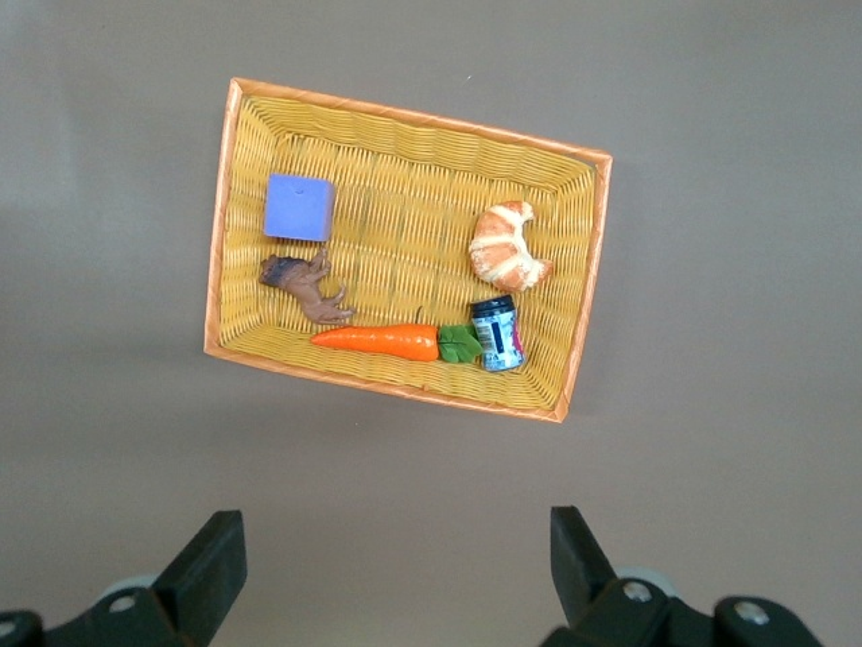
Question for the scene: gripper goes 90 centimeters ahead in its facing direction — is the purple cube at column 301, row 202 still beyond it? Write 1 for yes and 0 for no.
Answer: 0
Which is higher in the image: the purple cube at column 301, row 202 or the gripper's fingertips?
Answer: In the image, the purple cube at column 301, row 202 appears higher than the gripper's fingertips.
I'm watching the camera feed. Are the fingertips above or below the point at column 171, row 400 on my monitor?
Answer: The fingertips appear below the point at column 171, row 400 in the frame.
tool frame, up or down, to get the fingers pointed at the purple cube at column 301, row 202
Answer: Move up.
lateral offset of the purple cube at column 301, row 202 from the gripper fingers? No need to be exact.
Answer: Maybe 12 centimeters left.
